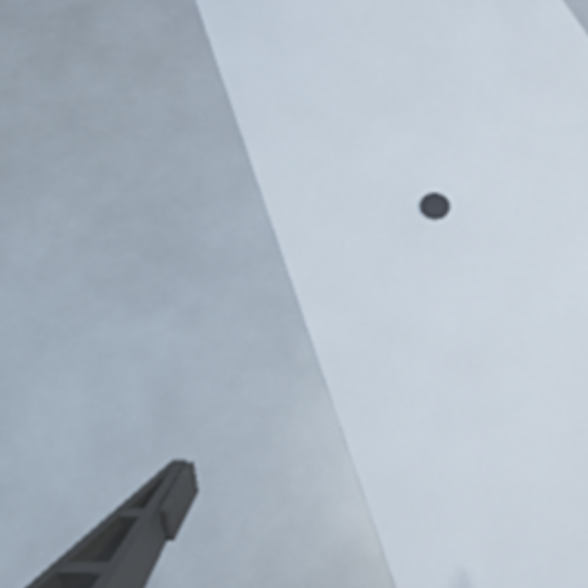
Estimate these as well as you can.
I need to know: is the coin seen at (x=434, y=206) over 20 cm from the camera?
Yep.
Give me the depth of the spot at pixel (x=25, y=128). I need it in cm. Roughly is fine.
Looks like 38 cm.
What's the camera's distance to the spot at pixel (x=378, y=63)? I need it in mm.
Maybe 362 mm.
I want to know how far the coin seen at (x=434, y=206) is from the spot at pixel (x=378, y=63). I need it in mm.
I'd say 122 mm.
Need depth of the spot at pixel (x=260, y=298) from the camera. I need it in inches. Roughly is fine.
Roughly 12 in from the viewpoint.
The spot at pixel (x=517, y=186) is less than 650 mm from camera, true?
Yep.
